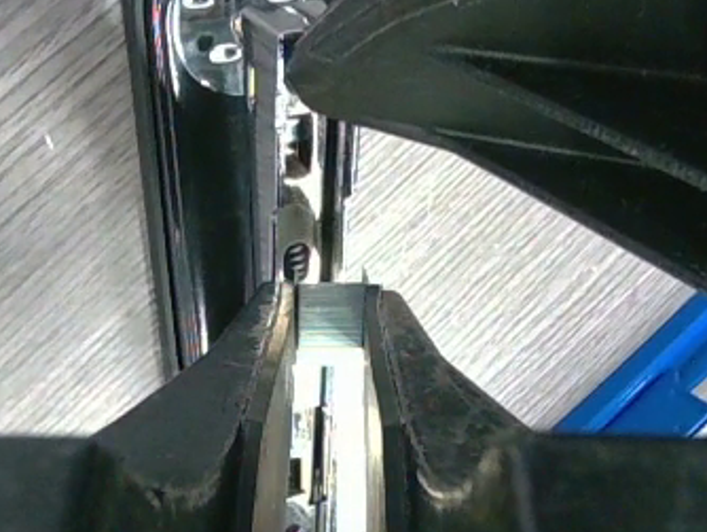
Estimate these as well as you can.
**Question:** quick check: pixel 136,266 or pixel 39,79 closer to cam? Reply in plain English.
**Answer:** That would be pixel 39,79.

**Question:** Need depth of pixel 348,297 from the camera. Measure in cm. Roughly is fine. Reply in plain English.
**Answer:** I'd say 14 cm.

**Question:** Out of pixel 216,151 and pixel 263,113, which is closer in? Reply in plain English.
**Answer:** Closer: pixel 263,113

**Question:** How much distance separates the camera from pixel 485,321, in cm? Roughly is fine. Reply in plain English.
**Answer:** I'd estimate 24 cm.

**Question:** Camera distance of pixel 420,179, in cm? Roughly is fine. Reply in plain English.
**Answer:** The camera is 21 cm from pixel 420,179.

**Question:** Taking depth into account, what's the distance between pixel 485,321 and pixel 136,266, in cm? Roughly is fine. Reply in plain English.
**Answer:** Just about 10 cm.

